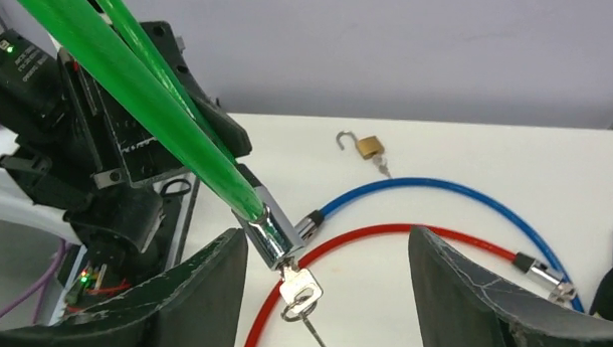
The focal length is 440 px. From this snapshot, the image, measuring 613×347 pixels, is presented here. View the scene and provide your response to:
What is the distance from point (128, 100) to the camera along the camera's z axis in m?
0.121

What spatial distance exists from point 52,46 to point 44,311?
0.393 m

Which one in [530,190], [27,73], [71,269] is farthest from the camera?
[530,190]

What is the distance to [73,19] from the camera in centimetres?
10.5

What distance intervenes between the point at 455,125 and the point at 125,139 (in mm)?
581

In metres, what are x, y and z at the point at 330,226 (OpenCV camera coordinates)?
(0.034, 0.074, 0.603)

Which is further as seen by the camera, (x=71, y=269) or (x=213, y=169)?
(x=71, y=269)

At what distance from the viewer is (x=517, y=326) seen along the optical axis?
0.065 metres

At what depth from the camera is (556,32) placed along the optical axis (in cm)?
62.1

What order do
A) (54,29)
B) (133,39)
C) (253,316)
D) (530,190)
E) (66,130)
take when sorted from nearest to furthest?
1. (54,29)
2. (133,39)
3. (66,130)
4. (253,316)
5. (530,190)

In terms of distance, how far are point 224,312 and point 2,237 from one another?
616 mm

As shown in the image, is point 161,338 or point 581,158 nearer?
point 161,338

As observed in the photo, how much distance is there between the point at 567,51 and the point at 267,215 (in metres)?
0.634

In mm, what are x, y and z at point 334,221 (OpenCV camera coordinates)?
(40, 68, 609)

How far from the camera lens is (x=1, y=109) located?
1.047 feet

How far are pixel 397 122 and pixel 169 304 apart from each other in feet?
2.219

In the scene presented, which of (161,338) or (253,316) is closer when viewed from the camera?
(161,338)

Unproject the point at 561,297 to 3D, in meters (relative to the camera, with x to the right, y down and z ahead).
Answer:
(0.324, 0.157, 0.525)

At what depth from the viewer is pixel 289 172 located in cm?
66.5

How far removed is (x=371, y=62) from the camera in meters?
0.688

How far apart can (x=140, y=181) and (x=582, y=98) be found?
734 mm

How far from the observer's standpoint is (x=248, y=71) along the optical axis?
721 millimetres

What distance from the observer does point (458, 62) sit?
676mm
